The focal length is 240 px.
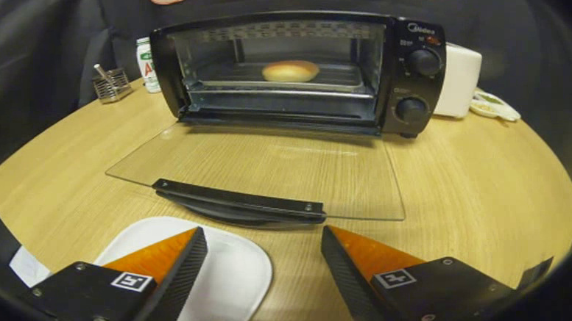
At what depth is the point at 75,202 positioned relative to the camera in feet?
0.757

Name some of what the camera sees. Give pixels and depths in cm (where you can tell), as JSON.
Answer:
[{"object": "white appliance", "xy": [459, 80], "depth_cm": 28.0}, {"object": "can", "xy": [146, 65]}, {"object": "small wire holder", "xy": [111, 84]}, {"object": "white plate", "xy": [227, 280], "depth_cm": 15.6}, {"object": "black toaster oven", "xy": [301, 70], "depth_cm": 31.0}, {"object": "small dish", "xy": [494, 106]}]

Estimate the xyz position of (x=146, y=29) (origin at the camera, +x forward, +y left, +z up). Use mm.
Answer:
(769, 595, 656)

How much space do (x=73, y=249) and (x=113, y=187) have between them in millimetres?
116

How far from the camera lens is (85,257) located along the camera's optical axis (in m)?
0.163

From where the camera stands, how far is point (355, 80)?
312 mm

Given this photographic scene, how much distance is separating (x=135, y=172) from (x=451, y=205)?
1.263 feet

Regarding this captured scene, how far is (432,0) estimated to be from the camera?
1.555ft

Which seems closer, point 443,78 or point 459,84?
point 443,78

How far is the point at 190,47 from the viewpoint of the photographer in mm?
312

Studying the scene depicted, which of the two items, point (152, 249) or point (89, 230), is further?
point (89, 230)

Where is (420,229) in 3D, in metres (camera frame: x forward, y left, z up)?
(0.187, -0.124, -0.073)

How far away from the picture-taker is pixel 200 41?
1.039 ft

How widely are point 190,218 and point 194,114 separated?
0.209 metres

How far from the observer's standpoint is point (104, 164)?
11.96 inches

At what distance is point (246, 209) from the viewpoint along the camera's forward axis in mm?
190

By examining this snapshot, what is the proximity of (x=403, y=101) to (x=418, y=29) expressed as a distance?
96 millimetres

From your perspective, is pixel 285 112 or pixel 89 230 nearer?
pixel 89 230
